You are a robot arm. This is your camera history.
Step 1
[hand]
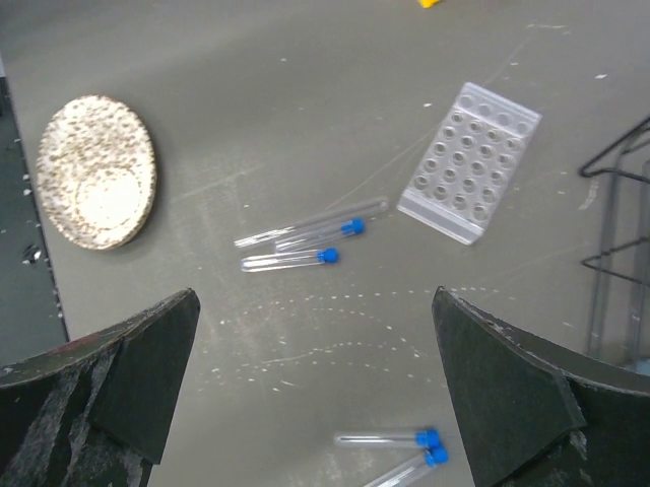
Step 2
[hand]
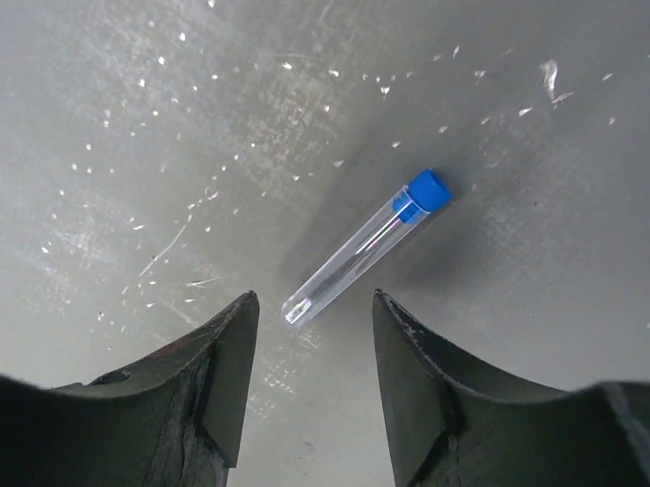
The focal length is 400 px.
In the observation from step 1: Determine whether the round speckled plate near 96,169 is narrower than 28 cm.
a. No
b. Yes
b

